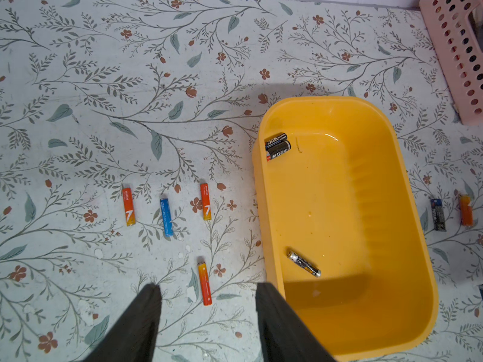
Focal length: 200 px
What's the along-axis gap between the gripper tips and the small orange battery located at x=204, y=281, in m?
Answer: 0.095 meters.
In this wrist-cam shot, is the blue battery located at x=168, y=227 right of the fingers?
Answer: No.
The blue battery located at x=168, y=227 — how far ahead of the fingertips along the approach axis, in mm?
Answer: 127 millimeters.
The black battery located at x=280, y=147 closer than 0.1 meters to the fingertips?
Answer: No.
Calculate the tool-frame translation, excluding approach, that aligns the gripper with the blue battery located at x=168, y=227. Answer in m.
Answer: Left: 0.054 meters and down: 0.067 meters.
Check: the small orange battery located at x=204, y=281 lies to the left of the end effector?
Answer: Yes.
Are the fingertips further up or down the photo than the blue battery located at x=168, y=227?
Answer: Down.
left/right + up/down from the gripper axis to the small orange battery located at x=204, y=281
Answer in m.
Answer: Left: 0.011 meters and down: 0.113 meters.
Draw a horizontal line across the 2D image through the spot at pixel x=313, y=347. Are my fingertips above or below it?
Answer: Above.
